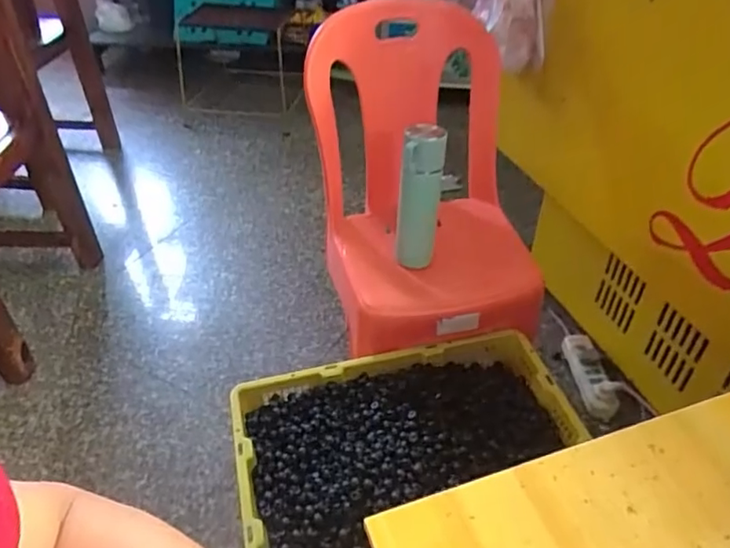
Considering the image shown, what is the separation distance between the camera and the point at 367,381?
2.972ft

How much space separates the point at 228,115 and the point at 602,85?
1.29 m

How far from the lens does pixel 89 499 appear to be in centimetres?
34.1

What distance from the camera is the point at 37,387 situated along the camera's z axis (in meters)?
1.17

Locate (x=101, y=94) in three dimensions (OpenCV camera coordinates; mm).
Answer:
(-811, -552, 1791)

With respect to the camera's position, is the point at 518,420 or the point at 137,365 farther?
the point at 137,365

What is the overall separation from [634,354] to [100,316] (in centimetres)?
114.8

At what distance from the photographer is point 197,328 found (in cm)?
131.5

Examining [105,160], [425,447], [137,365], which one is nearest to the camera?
[425,447]

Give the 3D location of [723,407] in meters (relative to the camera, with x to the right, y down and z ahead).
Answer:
(0.292, 0.109, 0.474)

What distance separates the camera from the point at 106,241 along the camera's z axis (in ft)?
5.32

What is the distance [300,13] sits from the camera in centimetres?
200.8

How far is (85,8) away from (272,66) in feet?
2.83

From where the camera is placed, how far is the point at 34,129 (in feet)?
4.24

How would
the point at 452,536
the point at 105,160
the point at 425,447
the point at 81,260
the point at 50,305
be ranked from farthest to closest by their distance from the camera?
the point at 105,160, the point at 81,260, the point at 50,305, the point at 425,447, the point at 452,536

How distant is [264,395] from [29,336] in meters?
0.70

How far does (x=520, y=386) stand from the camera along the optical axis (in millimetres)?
901

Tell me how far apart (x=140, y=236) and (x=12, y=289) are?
37.6cm

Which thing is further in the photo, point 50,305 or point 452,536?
point 50,305

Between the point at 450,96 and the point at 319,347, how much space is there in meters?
1.08

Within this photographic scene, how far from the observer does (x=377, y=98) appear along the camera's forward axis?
3.535 feet

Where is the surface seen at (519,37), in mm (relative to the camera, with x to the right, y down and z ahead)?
(275, -421, 1036)

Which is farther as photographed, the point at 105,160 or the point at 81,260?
the point at 105,160
